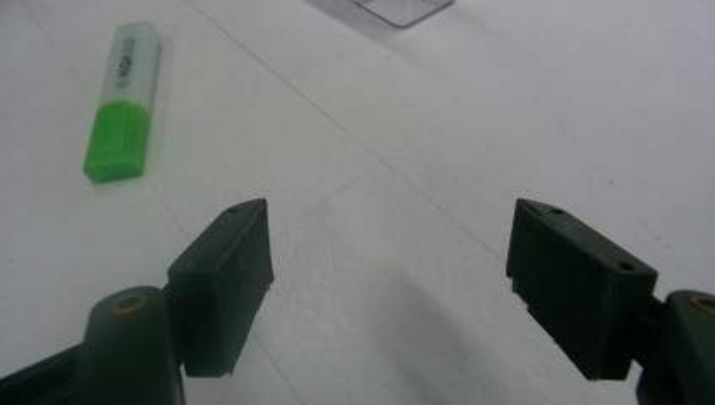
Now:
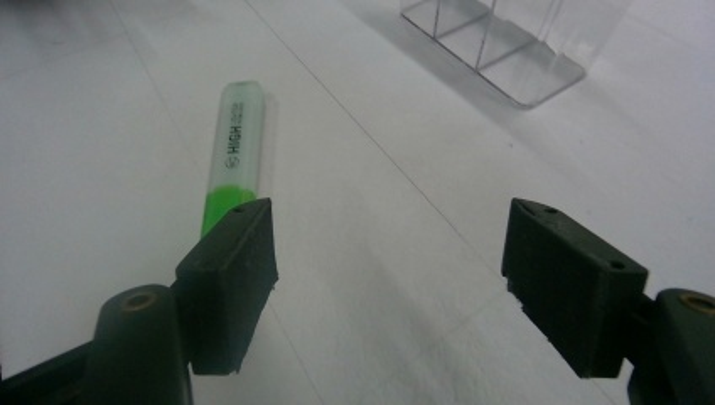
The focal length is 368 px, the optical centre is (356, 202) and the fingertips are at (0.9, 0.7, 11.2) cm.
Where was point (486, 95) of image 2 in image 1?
[368, 22]
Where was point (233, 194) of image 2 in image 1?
[122, 109]
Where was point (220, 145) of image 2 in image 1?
[110, 72]
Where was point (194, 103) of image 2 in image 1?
[90, 50]
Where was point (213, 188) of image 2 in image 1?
[101, 106]
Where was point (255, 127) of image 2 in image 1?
[148, 58]
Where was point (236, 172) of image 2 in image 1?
[126, 93]
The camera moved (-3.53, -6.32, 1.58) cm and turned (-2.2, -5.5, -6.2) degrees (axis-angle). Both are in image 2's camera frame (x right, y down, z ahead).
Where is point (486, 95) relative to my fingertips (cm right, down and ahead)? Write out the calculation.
In image 1: (368, 22)
Lens distortion: small
With the camera's turn undone = (368, 22) rotated by (2.2, 5.5, 6.2) degrees = (425, 7)
Parallax in y = 7 - 95 = -88 px
Pixels from centre = 7 - 202 = -195 px
Depth = (focal length * move down - pixels from centre * move ahead) / parallax = (368 * (-6.32) - (-195) * 1.58) / (-88) = (-2325.76 - (-308.1)) / (-88) = -2017.66 / (-88) = 22.9 cm
Right of the camera = (x - centre x) * depth / focal length = (486 - 356) * 22.9 / 368 = 8.1 cm
Down from the camera = (y - centre y) * depth / focal length = (95 - 202) * 22.9 / 368 = -6.7 cm
Offset = (right, down, depth) - fingertips = (8.1, -6.7, 22.9) - (0.9, 0.7, 11.2) = (7.2, -7.4, 11.7) cm
Would the fingertips close on that exact spot? no
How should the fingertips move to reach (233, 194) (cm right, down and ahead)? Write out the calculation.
In image 1: (122, 109)
Lens distortion: small
With the camera's turn undone = (122, 109) rotated by (2.2, 5.5, 6.2) degrees = (178, 77)
Parallax in y = 77 - 194 = -117 px
Pixels from centre = 77 - 202 = -125 px
Depth = (focal length * move down - pixels from centre * move ahead) / parallax = (368 * (-6.32) - (-125) * 1.58) / (-117) = (-2325.76 - (-197.5)) / (-117) = -2128.26 / (-117) = 18.2 cm
Right of the camera = (x - centre x) * depth / focal length = (233 - 356) * 18.2 / 368 = -6.1 cm
Down from the camera = (y - centre y) * depth / focal length = (194 - 202) * 18.2 / 368 = -0.4 cm
Offset = (right, down, depth) - fingertips = (-6.1, -0.4, 18.2) - (0.9, 0.7, 11.2) = (-7.0, -1.1, 7.0) cm
Would the fingertips close on that exact spot? no
